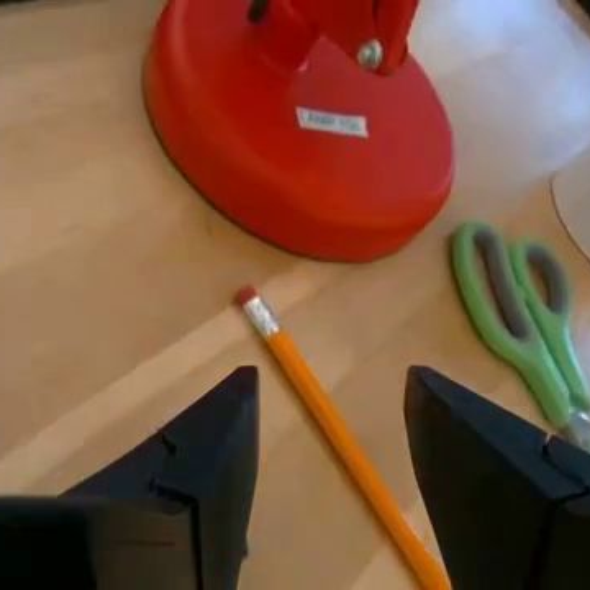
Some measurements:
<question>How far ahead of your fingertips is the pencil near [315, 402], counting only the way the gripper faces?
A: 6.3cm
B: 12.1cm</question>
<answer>A</answer>
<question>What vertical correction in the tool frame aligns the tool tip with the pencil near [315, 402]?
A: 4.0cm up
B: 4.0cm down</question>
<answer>B</answer>
